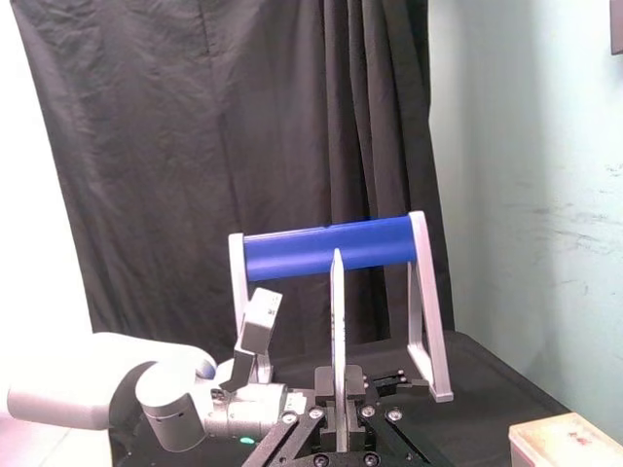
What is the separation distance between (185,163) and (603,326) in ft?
4.047

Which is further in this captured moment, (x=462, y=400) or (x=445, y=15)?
(x=445, y=15)

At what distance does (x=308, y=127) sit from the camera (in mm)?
1166

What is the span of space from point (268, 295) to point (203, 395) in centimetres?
14.0

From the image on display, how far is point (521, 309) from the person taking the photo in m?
1.022

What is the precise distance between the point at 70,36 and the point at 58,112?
268 mm

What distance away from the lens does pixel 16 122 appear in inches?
54.77

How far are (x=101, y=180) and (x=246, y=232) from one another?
0.587 meters

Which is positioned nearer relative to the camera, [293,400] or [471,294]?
[293,400]

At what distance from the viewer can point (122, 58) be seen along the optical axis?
1.301 meters

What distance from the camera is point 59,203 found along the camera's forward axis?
1.404 meters

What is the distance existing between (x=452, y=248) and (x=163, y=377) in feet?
3.842

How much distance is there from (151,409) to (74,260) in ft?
4.254

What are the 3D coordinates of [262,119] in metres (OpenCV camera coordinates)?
(-0.169, -0.385, 1.222)

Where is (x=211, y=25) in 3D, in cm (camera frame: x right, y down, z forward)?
(-33.0, -68.2, 121.0)

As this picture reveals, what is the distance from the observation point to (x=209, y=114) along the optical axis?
4.120 ft

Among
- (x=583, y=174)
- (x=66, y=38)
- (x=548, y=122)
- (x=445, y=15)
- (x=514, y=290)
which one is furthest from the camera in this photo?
(x=66, y=38)

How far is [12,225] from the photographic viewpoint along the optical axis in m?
1.449

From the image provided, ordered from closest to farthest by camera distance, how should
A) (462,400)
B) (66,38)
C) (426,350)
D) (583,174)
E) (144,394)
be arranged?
(144,394)
(462,400)
(426,350)
(583,174)
(66,38)

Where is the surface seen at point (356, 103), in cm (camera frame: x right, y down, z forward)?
(10.5, -34.8, 97.7)

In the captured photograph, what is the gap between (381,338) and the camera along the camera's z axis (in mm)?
1149

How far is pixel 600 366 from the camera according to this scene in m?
0.785

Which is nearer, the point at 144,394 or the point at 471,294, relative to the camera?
the point at 144,394
